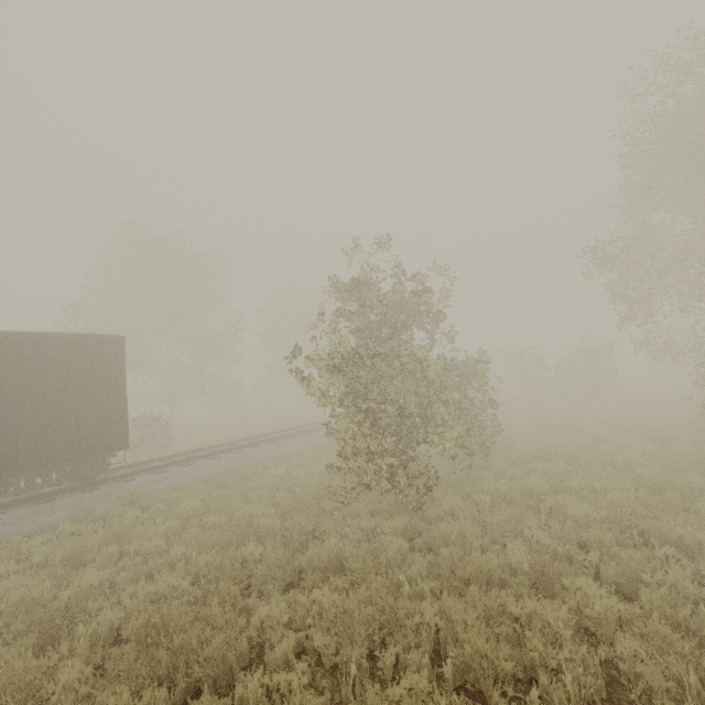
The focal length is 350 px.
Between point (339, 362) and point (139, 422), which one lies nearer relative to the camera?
point (339, 362)

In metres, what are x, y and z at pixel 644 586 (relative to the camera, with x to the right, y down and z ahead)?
(4.24, 3.39, 5.11)

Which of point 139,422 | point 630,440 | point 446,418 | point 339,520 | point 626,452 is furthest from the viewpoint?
point 139,422

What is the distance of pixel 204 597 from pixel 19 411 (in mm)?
7826

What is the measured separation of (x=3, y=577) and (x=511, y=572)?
29.8ft

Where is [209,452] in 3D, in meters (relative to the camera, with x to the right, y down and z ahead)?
(-5.86, 4.10, 14.49)

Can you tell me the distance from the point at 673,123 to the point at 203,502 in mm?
21614

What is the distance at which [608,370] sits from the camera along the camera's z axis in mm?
25859

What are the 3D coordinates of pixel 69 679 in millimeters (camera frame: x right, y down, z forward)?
(-3253, 3761, 4059)

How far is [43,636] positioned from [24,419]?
678 centimetres

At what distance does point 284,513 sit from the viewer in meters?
9.05

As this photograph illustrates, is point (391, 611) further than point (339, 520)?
No

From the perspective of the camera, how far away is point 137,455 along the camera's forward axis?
18.5 m

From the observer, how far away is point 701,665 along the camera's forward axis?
3645 millimetres

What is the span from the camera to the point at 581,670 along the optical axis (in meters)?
3.49

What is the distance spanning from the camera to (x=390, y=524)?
7.07 metres

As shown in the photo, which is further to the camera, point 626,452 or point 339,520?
point 626,452

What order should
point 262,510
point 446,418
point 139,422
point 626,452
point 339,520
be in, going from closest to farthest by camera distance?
point 339,520 < point 262,510 < point 446,418 < point 626,452 < point 139,422

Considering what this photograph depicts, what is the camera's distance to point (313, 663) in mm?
4293

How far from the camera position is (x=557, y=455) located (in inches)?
448

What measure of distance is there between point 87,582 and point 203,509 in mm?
3296

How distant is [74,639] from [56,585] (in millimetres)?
1517

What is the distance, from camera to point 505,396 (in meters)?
31.9
